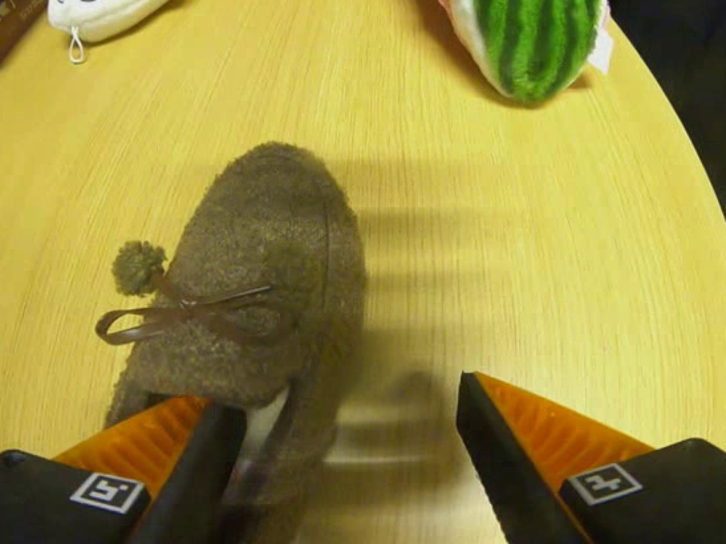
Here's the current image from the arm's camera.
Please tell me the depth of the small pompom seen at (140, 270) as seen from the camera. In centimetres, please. ~15.2cm
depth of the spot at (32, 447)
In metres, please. ~0.187m
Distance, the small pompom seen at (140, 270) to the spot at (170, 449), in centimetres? ~8.3cm
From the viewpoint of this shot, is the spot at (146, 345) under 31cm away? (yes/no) yes
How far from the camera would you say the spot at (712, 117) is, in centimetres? ~49.2cm
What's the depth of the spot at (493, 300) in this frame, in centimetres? ~22.1cm
